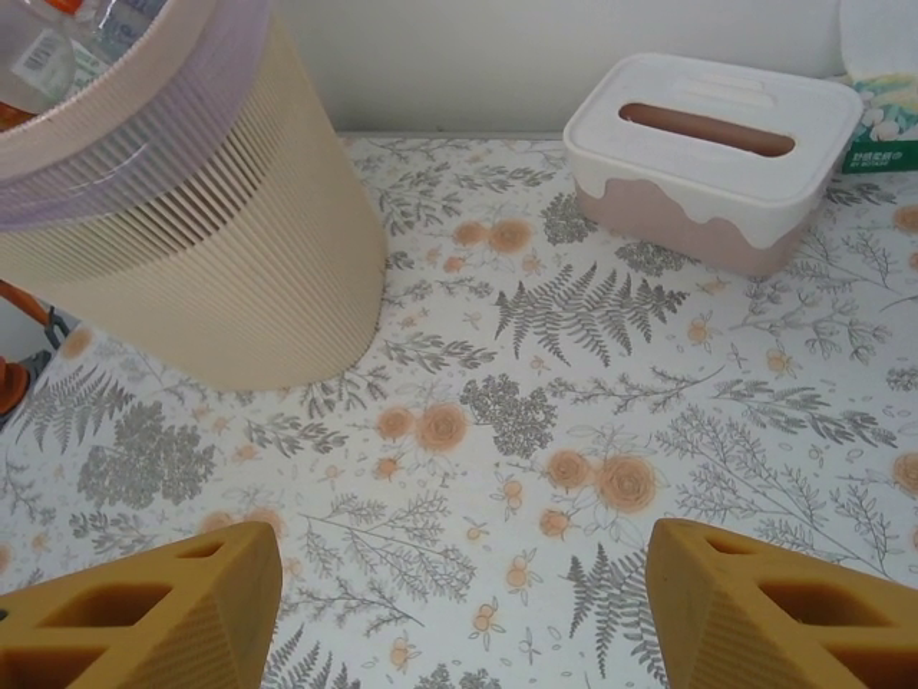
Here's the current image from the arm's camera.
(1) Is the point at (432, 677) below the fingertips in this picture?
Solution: Yes.
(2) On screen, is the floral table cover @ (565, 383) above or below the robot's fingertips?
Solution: In the image, the floral table cover @ (565, 383) is above the robot's fingertips.
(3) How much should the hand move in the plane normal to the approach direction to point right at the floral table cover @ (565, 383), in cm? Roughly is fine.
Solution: Go 8cm right and 15cm down.
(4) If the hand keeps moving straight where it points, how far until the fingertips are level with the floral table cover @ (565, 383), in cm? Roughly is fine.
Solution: Close to 31cm.
